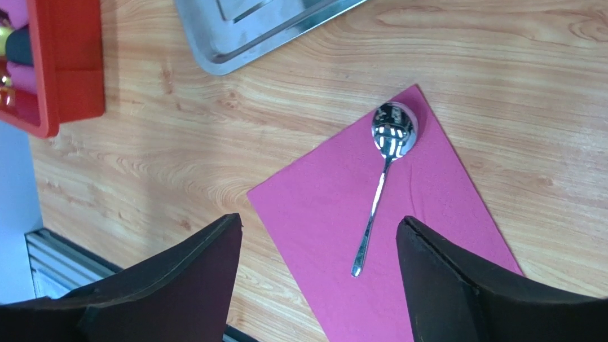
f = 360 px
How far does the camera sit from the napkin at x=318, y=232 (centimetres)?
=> About 34.5 cm.
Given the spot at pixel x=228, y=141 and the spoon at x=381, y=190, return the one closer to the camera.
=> The spoon at x=381, y=190.
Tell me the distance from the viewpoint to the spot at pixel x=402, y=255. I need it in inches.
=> About 5.3 in.
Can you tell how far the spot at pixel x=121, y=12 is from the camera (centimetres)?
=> About 41.4 cm.
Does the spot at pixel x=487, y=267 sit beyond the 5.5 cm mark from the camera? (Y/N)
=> Y.
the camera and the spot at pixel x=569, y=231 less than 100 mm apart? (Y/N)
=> N.
